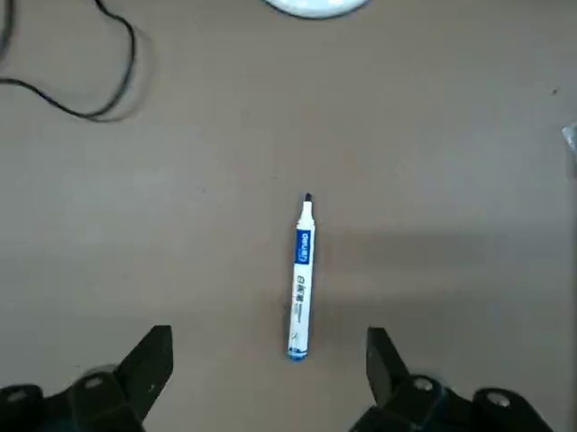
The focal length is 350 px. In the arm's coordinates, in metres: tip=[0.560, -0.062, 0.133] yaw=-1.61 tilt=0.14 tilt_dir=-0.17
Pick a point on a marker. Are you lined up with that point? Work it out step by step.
Marker: pixel (305, 227)
Where the gripper would land: (279, 283)
Gap right in the picture ≈ 0.021 m
Gap up in the picture ≈ 0.047 m
Picture right, in the arm's axes = (cos(yaw), sin(yaw)) = (cos(-1.61), sin(-1.61)) = (-0.039, -0.999)
Picture up, in the arm's axes = (-sin(yaw), cos(yaw)) = (0.999, -0.039)
Move = gap right · picture right + gap up · picture up = 0.021 · (-0.039, -0.999) + 0.047 · (0.999, -0.039) = (0.046, -0.023) m
Target = tip + move = (0.560, -0.062) + (0.046, -0.023) = (0.606, -0.085) m
Distance to move = √(0.046² + (-0.023)²) = 0.051 m
Lined up (within 0.02 m)? 0.051 ≥ 0.02, so no
